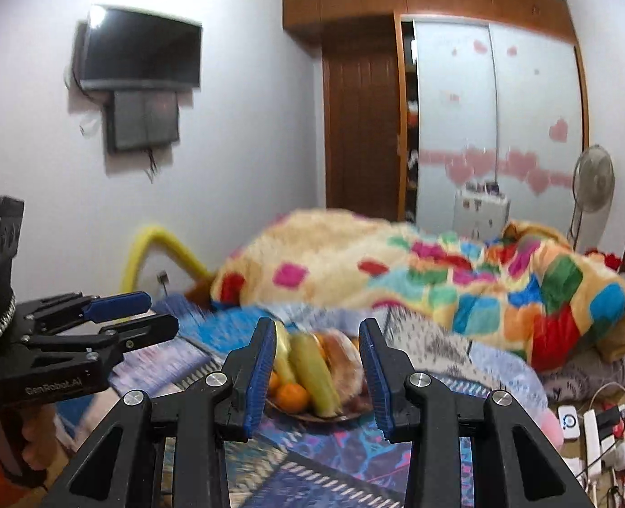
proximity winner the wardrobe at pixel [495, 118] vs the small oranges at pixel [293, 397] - The small oranges.
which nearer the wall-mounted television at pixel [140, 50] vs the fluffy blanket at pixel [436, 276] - The fluffy blanket.
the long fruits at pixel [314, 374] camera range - 31 cm.
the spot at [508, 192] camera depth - 166 cm.
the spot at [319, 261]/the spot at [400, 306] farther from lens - The spot at [319, 261].
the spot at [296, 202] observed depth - 266 cm.
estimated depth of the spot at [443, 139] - 180 cm.
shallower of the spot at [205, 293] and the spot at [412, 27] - The spot at [205, 293].
